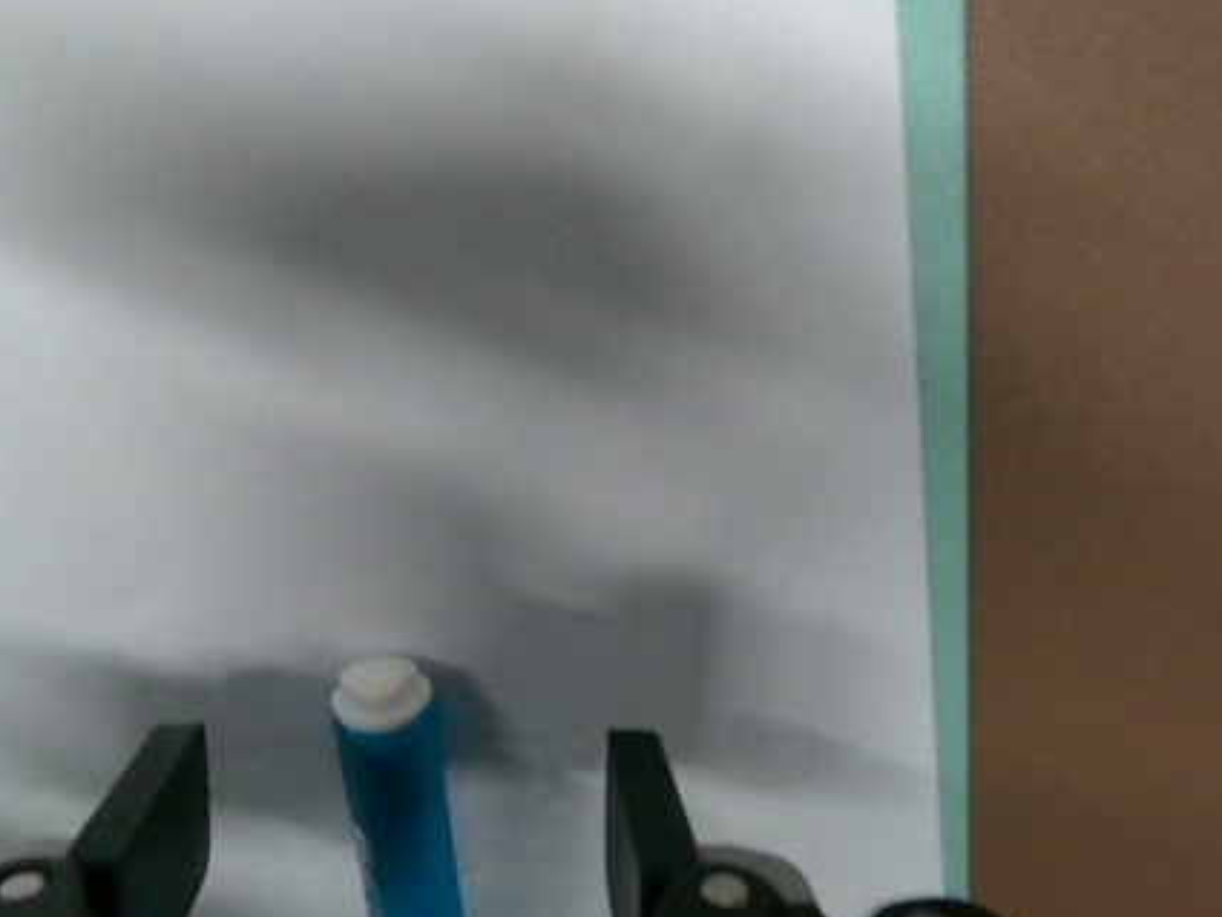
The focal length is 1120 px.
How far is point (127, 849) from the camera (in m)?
0.123
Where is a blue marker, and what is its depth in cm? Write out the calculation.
Location: (403, 898)
Opposite edges: (360, 869), (455, 858)
Apparent size = √((455 - 360)² + (869 - 858)²) = 96 px
Physical size ≈ 1.5 cm
Distance = focal length × physical size / apparent size = 1120 × 1.5 / 96 = 17.5 cm
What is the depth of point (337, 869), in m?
0.187
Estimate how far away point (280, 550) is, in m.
0.171
